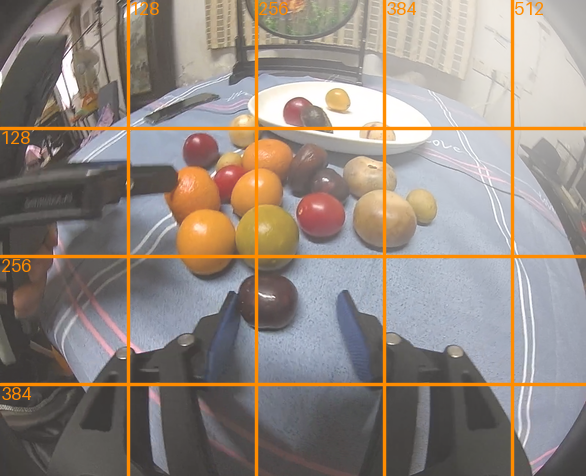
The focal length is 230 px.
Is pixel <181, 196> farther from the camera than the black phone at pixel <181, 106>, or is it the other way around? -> black phone at pixel <181, 106>
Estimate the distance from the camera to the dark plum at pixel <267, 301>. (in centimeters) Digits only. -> 10.4
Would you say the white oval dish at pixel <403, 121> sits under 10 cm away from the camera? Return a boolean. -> false
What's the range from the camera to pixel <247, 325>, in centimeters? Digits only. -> 11.3
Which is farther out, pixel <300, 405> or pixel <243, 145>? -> pixel <243, 145>
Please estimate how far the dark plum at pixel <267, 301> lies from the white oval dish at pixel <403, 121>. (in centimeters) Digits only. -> 32.6
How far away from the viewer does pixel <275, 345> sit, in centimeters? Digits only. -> 10.6
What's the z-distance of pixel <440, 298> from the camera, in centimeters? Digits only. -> 12.0
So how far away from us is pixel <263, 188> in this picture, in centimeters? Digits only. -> 15.0
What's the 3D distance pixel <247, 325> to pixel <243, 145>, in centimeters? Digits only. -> 19.8
